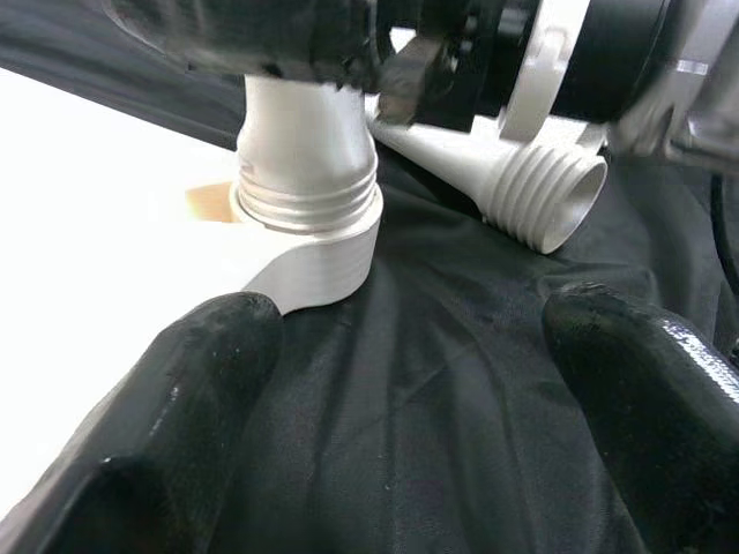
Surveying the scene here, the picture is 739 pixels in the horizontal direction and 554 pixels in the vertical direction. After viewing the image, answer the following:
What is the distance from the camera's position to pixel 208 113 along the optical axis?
222 millimetres

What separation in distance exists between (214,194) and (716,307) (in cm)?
19.7

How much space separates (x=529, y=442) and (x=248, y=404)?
84 millimetres

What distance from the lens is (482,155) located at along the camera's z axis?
19.0cm

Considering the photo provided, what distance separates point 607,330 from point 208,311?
6.7cm

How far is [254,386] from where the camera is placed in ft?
0.277

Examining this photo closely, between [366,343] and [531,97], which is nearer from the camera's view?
[531,97]

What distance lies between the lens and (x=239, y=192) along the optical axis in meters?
0.146

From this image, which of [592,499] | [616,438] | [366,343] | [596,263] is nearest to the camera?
[616,438]

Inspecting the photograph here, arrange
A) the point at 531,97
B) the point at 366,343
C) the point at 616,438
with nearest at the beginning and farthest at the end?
the point at 616,438 < the point at 531,97 < the point at 366,343

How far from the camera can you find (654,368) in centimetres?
6.6

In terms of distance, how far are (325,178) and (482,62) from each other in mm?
56

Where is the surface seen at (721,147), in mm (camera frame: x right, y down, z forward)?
(72, -26, 98)

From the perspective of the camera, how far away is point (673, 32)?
0.294 feet

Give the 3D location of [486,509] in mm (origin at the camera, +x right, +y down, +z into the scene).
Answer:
(28, 58, 116)

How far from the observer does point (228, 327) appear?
0.253 ft

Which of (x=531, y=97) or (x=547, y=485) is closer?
(x=531, y=97)

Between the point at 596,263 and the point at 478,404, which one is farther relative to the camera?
the point at 596,263

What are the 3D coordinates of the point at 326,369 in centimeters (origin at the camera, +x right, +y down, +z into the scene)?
(-1.4, 2.8, 13.9)

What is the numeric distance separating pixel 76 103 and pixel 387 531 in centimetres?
21.4

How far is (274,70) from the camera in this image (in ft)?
0.296

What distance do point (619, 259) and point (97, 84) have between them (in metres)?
0.255

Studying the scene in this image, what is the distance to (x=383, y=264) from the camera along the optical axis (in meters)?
0.173
